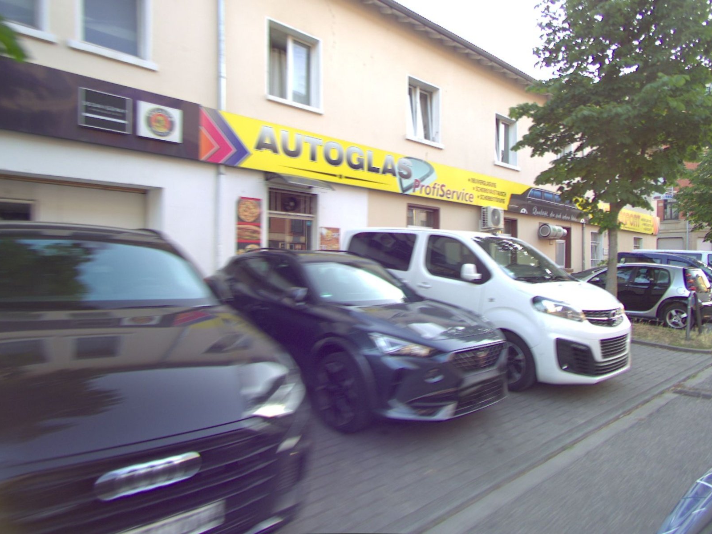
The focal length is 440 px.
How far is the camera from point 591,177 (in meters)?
9.53

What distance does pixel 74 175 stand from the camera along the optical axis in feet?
23.6

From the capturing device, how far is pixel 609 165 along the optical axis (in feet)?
31.6

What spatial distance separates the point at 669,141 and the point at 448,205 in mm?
5603

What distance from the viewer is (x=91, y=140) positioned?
7.22m

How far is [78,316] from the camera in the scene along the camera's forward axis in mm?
2400

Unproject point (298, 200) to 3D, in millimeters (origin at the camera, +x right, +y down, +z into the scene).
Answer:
(-1328, -1467, 10180)

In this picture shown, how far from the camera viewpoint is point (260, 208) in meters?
9.40

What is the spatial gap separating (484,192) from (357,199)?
5275 millimetres

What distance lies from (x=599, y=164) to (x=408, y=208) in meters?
4.75

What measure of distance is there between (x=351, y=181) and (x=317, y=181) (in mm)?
1503

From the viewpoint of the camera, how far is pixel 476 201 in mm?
14094

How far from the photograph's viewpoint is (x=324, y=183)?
961 cm

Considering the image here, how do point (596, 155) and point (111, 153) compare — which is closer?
point (111, 153)

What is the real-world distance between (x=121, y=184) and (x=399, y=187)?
6662 mm

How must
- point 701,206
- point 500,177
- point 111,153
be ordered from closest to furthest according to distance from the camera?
point 111,153 → point 500,177 → point 701,206

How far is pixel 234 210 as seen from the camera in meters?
9.01

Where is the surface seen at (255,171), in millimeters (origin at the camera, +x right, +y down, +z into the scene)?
(-2126, -1946, 9331)

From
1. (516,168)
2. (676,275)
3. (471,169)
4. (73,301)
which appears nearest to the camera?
(73,301)

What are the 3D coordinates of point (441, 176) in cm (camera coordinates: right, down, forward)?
(252, -255, 1295)

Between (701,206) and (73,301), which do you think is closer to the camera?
(73,301)

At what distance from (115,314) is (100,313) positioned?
0.07m
